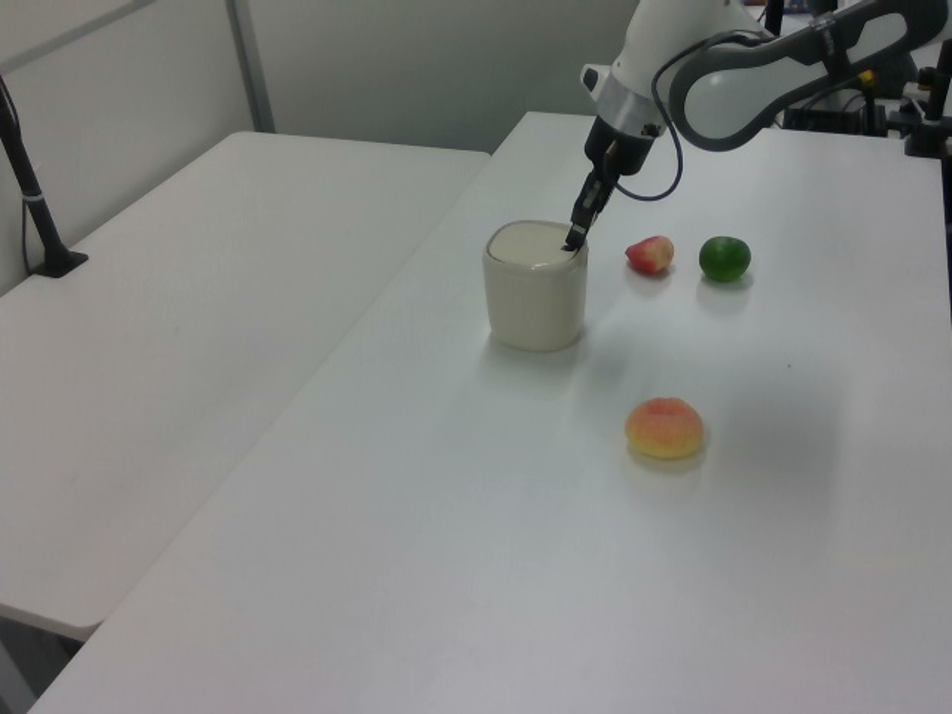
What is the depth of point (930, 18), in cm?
81.9
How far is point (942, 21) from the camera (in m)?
0.82
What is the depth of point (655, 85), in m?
1.00
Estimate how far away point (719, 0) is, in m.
0.94
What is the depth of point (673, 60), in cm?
97.4
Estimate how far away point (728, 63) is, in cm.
88.3
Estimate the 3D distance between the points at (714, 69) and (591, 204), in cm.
24.0
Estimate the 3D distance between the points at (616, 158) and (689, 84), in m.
0.17
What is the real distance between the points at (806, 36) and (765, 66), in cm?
4.4
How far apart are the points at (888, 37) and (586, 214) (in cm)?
38.4
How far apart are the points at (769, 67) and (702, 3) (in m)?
0.12
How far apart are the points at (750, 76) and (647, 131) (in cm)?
17.2
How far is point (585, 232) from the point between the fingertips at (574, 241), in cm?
2.6
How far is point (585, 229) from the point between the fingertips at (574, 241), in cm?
2.9
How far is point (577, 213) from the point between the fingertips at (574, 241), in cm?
8.2
